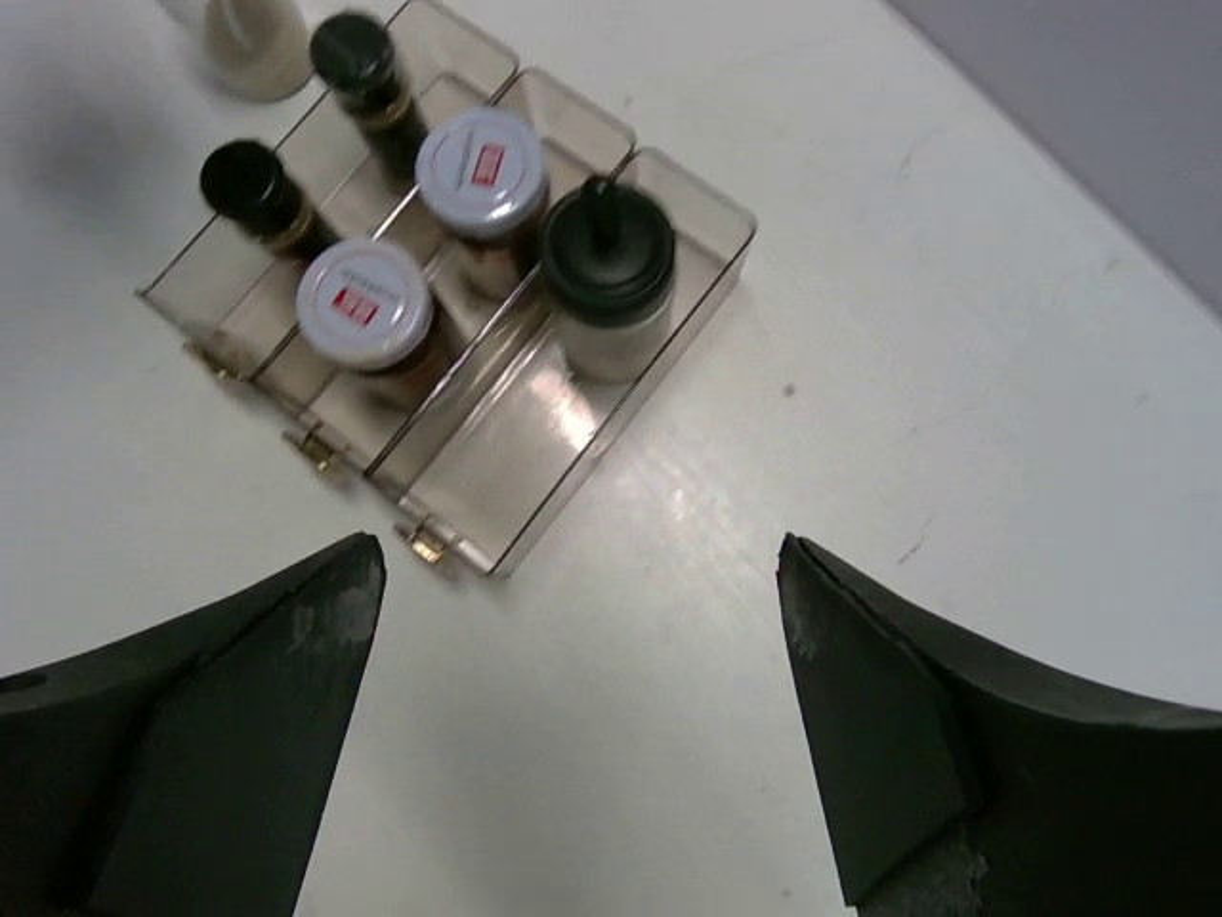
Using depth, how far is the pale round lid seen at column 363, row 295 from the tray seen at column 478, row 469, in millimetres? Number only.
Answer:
122
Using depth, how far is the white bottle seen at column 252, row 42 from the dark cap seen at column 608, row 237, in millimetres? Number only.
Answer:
276
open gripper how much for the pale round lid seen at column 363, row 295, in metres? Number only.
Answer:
0.060
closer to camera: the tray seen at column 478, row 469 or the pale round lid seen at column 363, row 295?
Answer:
pale round lid
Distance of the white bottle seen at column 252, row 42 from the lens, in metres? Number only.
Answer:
0.428
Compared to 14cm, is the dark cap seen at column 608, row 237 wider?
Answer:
nope
